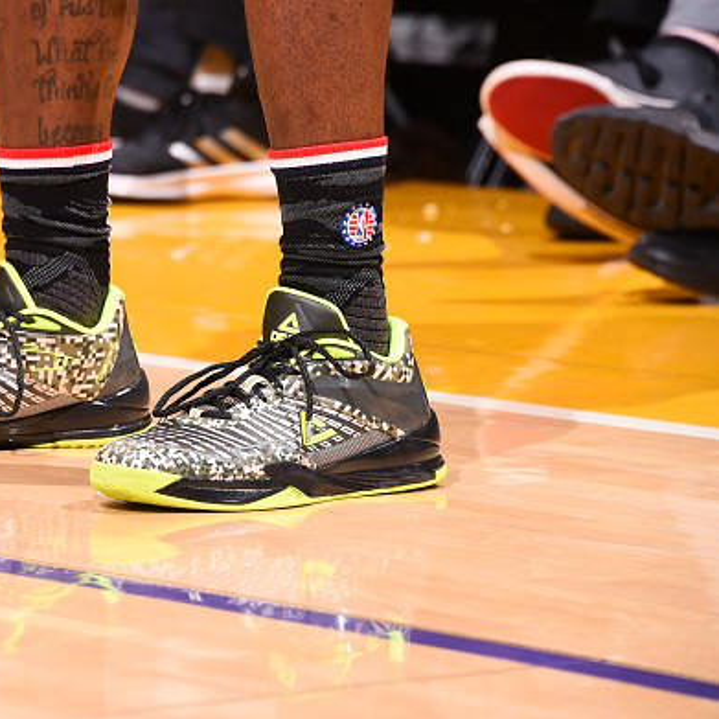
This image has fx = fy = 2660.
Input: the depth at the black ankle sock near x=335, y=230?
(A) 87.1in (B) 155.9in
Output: A
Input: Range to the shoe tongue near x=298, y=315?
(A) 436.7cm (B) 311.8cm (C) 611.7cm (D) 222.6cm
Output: D
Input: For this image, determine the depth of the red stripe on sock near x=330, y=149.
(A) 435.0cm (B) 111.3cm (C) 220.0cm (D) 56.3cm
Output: C
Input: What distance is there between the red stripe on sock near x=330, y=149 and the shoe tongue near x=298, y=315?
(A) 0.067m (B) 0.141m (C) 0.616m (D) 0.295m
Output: B
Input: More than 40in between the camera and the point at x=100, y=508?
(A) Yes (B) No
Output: A
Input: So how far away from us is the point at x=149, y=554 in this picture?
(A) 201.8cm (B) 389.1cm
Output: A
